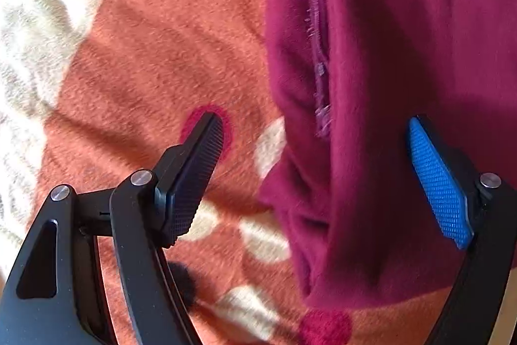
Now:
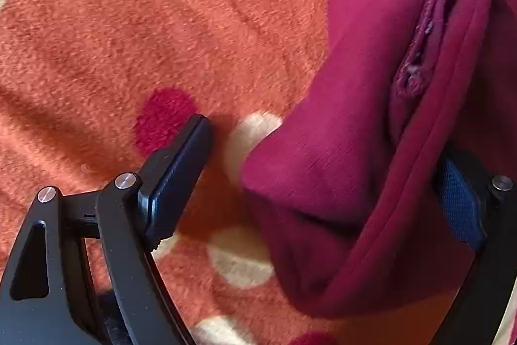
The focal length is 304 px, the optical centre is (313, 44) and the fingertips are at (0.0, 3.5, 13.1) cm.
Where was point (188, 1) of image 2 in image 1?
[215, 34]
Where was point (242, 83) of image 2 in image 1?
[266, 95]
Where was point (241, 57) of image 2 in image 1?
[263, 73]
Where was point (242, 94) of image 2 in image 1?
[268, 103]
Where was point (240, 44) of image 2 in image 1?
[261, 63]
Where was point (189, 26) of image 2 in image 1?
[218, 55]
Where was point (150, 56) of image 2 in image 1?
[189, 83]
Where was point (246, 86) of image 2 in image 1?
[270, 97]
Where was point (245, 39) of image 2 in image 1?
[265, 58]
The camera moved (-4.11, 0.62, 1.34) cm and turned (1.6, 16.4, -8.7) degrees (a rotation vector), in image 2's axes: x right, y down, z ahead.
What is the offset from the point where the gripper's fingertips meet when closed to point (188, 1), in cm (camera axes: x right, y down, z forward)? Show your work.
In image 1: (215, 34)
Lens distortion: small
Corrected for the turn = (215, 34) rotated by (-1.6, -16.4, 8.7) degrees = (109, 17)
Shift in x = 109 - 188 = -79 px
Pixels from centre = 109 - 313 = -204 px
Depth = (focal length × move right - pixels from centre × move ahead) / shift = (304 × (-4.11) - (-204) × 1.34) / (-79) = (-1249.44 - (-273.36)) / (-79) = -976.08 / (-79) = 12.4 cm
Right of the camera ≈ -5.5 cm
Down from the camera ≈ -1.9 cm
Offset = (right, down, depth) - fingertips = (-5.5, -1.9, 12.4) - (0.0, 3.5, 13.1) = (-5.5, -5.4, -0.7) cm
Between the fingers? no
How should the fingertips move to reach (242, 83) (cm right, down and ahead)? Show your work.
In image 1: (266, 95)
Lens distortion: small
Corrected for the turn = (266, 95) rotated by (-1.6, -16.4, 8.7) degrees = (161, 94)
Shift in x = 161 - 242 = -81 px
Pixels from centre = 161 - 313 = -152 px
Depth = (focal length × move right - pixels from centre × move ahead) / shift = (304 × (-4.11) - (-152) × 1.34) / (-81) = (-1249.44 - (-203.68)) / (-81) = -1045.76 / (-81) = 12.9 cm
Right of the camera = (x - centre x) × depth / focal length = (242 - 313) × 12.9 / 304 = -3.0 cm
Down from the camera = (y - centre y) × depth / focal length = (83 - 44) × 12.9 / 304 = 1.7 cm
Offset = (right, down, depth) - fingertips = (-3.0, 1.7, 12.9) - (0.0, 3.5, 13.1) = (-3.0, -1.8, -0.2) cm
Between the fingers? maybe
